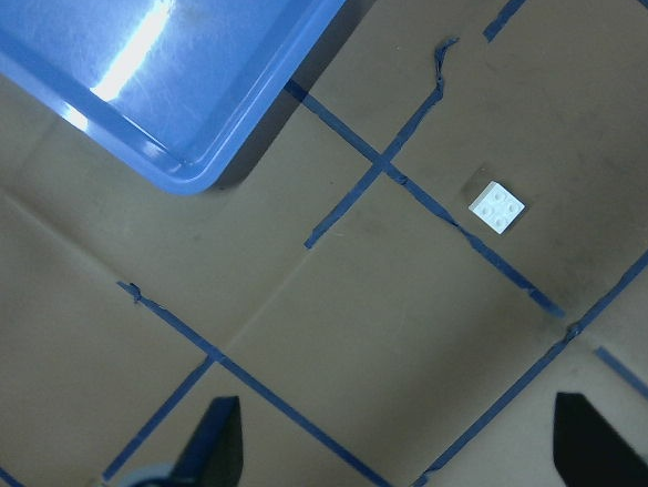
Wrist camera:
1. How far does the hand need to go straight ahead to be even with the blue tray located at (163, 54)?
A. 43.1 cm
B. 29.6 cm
B.
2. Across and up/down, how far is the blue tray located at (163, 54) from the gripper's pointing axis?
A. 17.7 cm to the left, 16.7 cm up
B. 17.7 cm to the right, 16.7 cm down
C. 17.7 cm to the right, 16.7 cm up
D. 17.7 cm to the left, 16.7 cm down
A.
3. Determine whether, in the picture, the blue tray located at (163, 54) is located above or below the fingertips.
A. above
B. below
A.
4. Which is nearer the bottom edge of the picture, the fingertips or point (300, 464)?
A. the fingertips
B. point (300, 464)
B.
